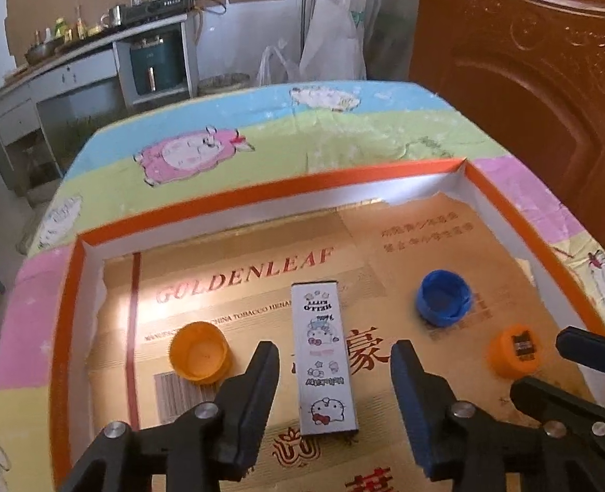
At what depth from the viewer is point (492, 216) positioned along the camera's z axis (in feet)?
0.678

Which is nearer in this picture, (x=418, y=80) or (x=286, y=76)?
(x=418, y=80)

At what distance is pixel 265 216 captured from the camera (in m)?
0.218

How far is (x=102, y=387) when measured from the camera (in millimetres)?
139

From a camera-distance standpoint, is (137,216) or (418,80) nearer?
(137,216)

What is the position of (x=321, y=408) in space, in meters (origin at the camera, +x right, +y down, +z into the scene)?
(0.007, 0.068, 0.122)

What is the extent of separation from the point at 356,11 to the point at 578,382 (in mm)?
1364

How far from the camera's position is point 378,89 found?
1.444ft

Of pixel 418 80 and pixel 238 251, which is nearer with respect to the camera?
pixel 238 251

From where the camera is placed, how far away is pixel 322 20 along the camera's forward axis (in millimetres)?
1121

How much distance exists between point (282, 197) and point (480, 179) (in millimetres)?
151

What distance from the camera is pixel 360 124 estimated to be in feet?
1.120

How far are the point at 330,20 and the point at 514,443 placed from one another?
4.645 feet

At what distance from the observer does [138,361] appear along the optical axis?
0.150 meters

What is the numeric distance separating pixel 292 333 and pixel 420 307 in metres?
0.069

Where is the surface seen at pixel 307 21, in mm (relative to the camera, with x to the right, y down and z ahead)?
(-12, -1296, 1509)

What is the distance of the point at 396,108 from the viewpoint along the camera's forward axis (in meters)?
0.383

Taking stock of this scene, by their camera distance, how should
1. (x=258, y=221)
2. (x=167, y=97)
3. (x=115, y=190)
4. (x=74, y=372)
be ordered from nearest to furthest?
(x=74, y=372) < (x=258, y=221) < (x=115, y=190) < (x=167, y=97)

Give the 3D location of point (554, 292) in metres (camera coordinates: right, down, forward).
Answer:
(0.161, 0.028, 0.156)

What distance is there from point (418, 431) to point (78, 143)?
1903mm

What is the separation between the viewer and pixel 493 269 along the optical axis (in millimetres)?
181

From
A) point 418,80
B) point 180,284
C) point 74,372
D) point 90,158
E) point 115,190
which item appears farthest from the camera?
point 418,80

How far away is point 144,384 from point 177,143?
0.268m
